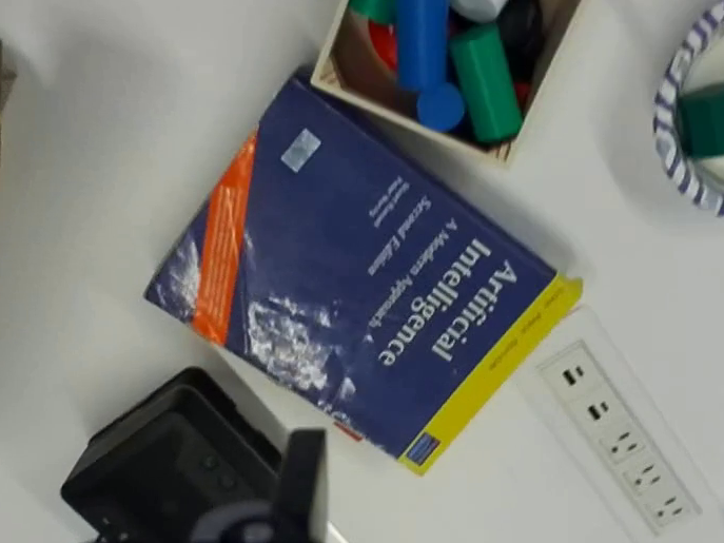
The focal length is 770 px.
[INFO] the blue book at <350, 275> width: 21.8 centimetres
[INFO] camera range to the blue book at <350, 275>: 52.8 centimetres
